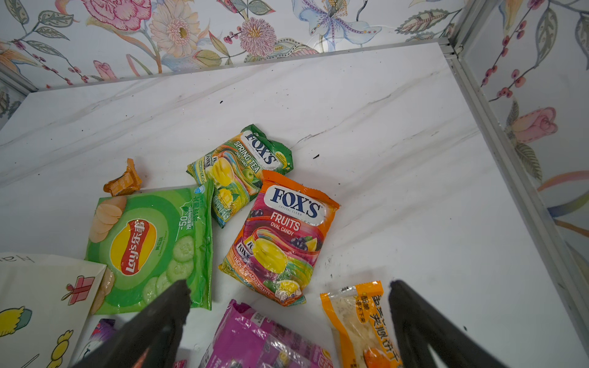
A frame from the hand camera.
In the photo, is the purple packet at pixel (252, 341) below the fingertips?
Yes.

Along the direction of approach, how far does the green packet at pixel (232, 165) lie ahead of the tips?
Approximately 0.257 meters.

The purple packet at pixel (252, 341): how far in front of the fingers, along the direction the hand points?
Approximately 0.054 meters.

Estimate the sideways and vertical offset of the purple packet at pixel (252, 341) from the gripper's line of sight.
Left by 0.036 meters, down by 0.144 meters.

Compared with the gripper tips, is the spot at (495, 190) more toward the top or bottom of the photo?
Top.

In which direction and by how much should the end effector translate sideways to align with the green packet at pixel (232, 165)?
Left by 0.097 meters.

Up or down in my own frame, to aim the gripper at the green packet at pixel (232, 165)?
Down.

